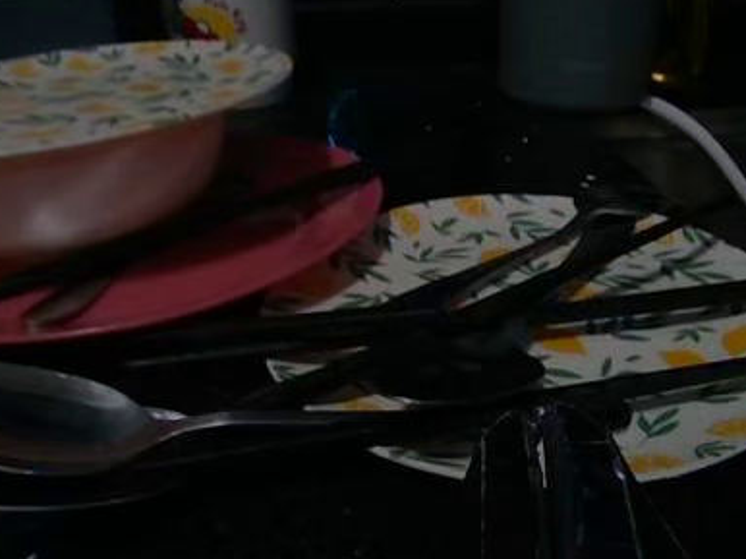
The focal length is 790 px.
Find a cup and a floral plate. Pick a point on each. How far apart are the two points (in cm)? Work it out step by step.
Cup: pixel (230, 4), depth ≈ 49.1 cm
Floral plate: pixel (53, 101), depth ≈ 33.3 cm
Offset across the image ≈ 10.0 cm
Depth offset = 49.1 - 33.3 = 15.8 cm
Straight-line distance = √(offset across the image² + depth offset²) = √(10.0² + 15.8²) = 18.7 cm
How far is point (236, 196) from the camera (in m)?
0.36
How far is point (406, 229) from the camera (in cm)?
34.9
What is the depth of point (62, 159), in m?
0.26
